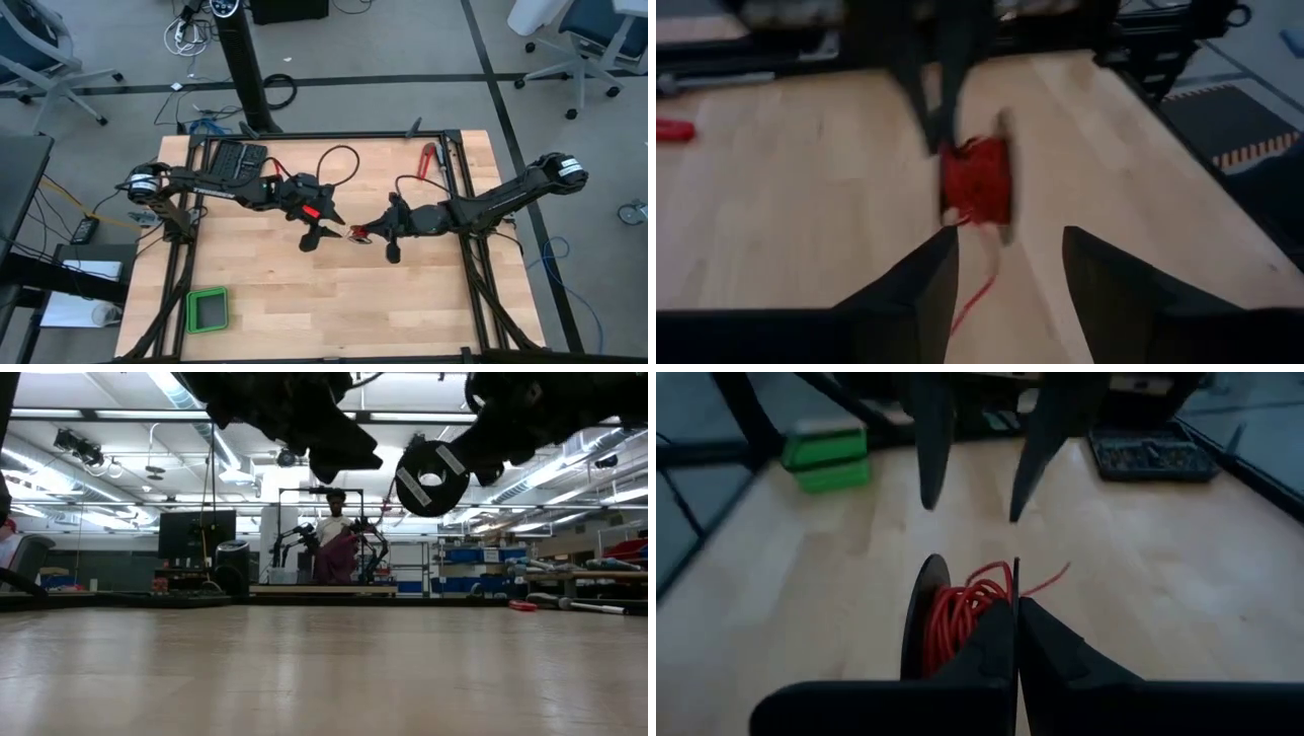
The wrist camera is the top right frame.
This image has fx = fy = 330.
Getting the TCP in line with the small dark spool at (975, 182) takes 1.3 cm left and 0.8 cm up.
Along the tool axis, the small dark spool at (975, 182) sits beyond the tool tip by 3.6 cm.
